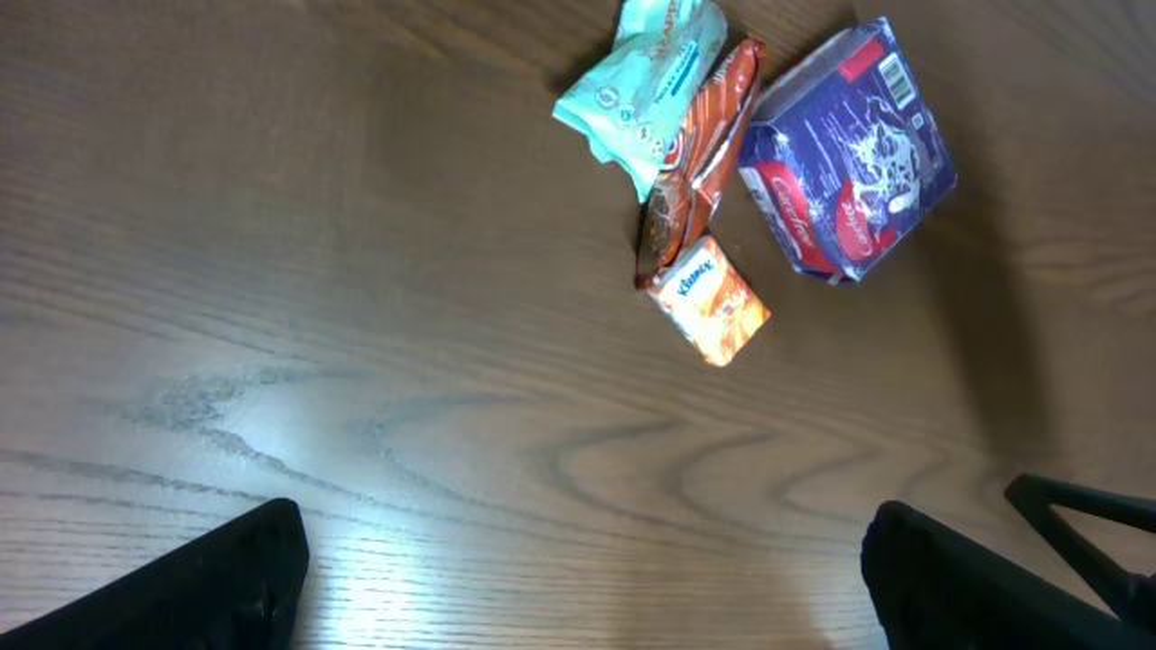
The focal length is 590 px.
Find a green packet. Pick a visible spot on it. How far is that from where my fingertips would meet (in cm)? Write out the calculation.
Where the fingertips would meet: pixel (576, 534), depth: about 9.5 cm
Green packet: pixel (627, 100), depth: about 33.1 cm
Ahead = object depth - fingertip depth = 33.1 - 9.5 = 23.6 cm
Right of the fingertips: about 2.7 cm
Down from the fingertips: about -16.2 cm
Total distance = sqrt(ahead^2 + right^2 + down^2) = sqrt(23.6^2 + 2.7^2 + (-16.2)^2) = 28.8 cm
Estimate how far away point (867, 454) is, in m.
0.48
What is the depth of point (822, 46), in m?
0.42
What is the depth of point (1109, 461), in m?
0.61
